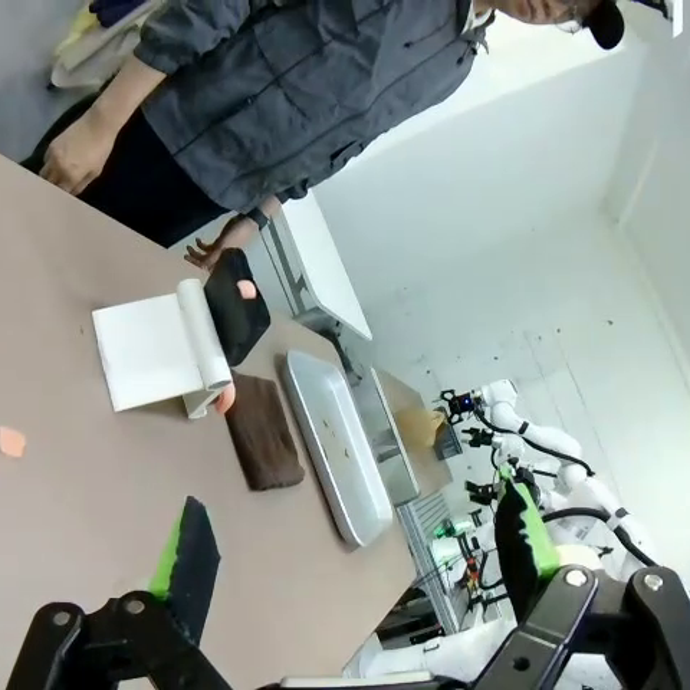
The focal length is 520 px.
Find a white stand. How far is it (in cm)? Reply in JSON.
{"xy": [160, 348], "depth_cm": 47.2}
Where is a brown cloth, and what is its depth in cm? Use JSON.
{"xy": [258, 424], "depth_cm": 69.5}
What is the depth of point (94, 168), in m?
0.68
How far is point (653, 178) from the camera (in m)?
2.80
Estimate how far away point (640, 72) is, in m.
2.23
